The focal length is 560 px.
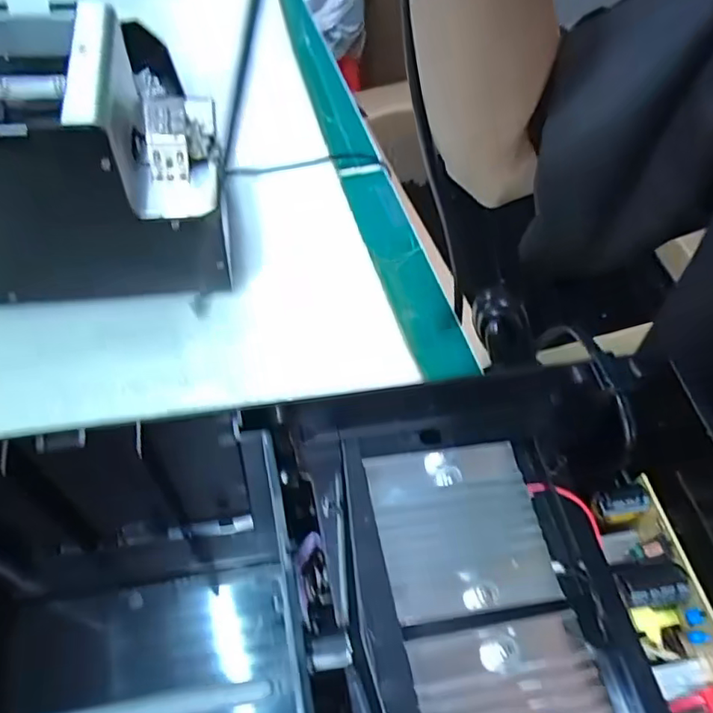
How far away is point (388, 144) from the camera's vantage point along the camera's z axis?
3.904ft

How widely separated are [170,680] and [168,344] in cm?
21.9

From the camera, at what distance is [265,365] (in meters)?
0.402

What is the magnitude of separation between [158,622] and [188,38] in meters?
0.854

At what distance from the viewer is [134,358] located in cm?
39.3

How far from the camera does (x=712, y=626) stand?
227 mm

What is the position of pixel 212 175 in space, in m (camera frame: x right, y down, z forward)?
(-0.101, -0.124, 0.404)

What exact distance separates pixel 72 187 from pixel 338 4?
3.099 ft

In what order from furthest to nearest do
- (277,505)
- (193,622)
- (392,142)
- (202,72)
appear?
(392,142) > (202,72) > (193,622) > (277,505)

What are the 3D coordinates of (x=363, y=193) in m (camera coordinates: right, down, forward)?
(0.005, -0.144, 0.528)

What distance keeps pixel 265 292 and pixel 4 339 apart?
0.188 meters

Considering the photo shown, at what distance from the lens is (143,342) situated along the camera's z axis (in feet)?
1.308

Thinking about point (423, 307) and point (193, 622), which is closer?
point (193, 622)

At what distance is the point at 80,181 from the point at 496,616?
32.3 cm

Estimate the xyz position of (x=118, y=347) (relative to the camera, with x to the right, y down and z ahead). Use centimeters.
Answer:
(-17.1, -0.5, 39.8)

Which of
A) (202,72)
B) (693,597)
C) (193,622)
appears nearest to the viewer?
(693,597)

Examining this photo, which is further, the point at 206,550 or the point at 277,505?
the point at 206,550

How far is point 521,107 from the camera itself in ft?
0.980

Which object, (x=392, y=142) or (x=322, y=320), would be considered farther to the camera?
(x=392, y=142)

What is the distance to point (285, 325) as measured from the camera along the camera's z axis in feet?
1.380

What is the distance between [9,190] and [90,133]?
0.065 meters

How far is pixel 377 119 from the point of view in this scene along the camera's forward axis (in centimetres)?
116.3

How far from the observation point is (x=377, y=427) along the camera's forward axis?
0.263 m
